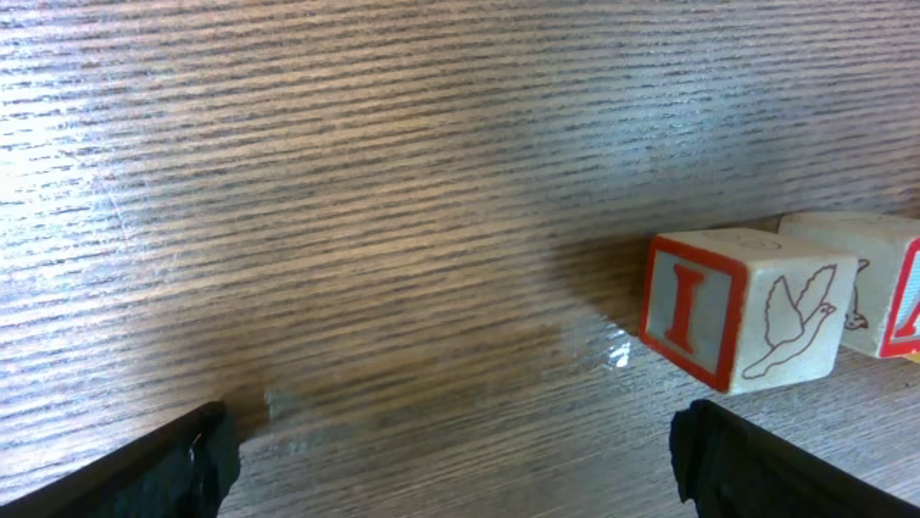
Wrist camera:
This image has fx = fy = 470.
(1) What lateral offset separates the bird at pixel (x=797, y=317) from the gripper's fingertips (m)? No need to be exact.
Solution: My estimate is 0.07 meters right.
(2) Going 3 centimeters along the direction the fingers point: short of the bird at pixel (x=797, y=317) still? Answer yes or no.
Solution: No.
